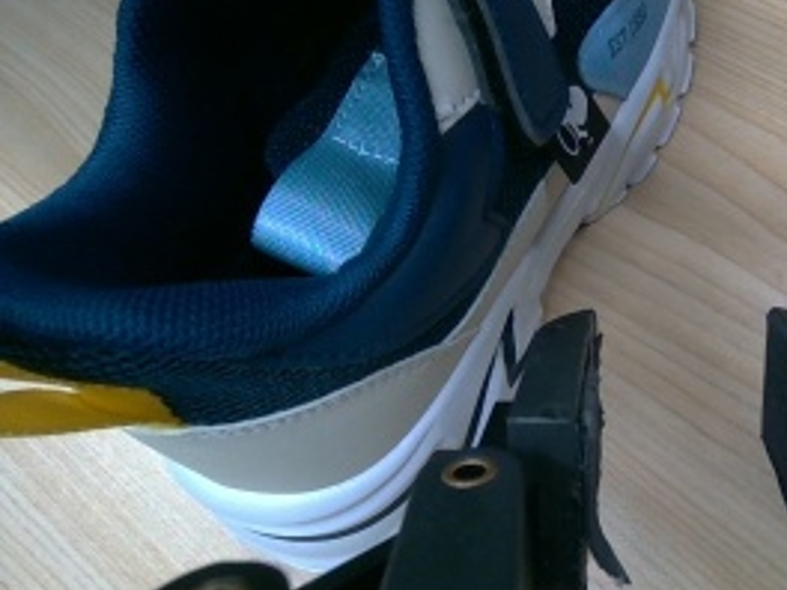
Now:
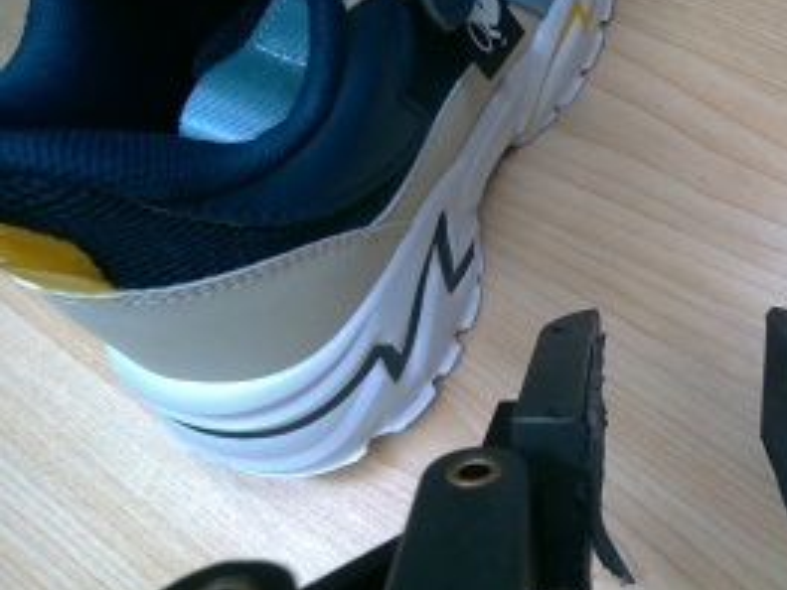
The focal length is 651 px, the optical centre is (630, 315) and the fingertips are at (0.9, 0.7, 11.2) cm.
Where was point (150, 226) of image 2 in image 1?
[227, 377]
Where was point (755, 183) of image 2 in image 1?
out of view
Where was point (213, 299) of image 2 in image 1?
[281, 430]
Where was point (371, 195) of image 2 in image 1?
[447, 315]
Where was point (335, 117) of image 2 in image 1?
[419, 247]
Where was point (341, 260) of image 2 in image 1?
[411, 379]
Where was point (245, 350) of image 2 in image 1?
[311, 467]
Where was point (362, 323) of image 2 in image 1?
[425, 430]
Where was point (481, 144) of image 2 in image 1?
[553, 234]
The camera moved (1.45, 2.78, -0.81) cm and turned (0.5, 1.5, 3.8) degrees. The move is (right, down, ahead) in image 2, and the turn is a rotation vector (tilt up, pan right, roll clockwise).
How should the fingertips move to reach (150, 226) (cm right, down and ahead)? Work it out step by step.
In image 1: (227, 377)
Lens distortion: small
Corrected for the turn = (227, 377) rotated by (-0.5, -1.5, -3.8) degrees = (208, 411)
Disparity in y = 411 − 226 = 185 px
Pixels from centre = 411 − 315 = 96 px
Depth = (focal length × move down − pixels from centre × move ahead) / disparity = (651 × 2.78 − 96 × (-0.81)) / 185 = (1809.78 − (-77.76)) / 185 = 1887.54 / 185 = 10.2 cm
Right of the camera = (x − centre x) × depth / focal length = (150 − 630) × 10.2 / 651 = -7.5 cm
Down from the camera = (y − centre y) × depth / focal length = (226 − 315) × 10.2 / 651 = -1.4 cm
From the fingertips = (right, down, depth) − fingertips = (-7.5, -1.4, 10.2) − (0.9, 0.7, 11.2) = (-8.4, -2.1, -1.0) cm
Would closing now pinch that exact spot? no
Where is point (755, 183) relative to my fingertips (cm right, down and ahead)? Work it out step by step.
In image 1: out of view, so can't triangulate
Depth ≈ 19.0 cm
Right of the camera = (x − centre x) × depth / focal length = (755 − 630) × 19.0 / 651 = 3.6 cm
Down from the camera = (y − centre y) × depth / focal length = (183 − 315) × 19.0 / 651 = -3.9 cm
From the fingertips = (right, down, depth) − fingertips = (3.6, -3.9, 19.0) − (0.9, 0.7, 11.2) = (2.7, -4.6, 7.8) cm
Would closing now pinch that exact spot? no
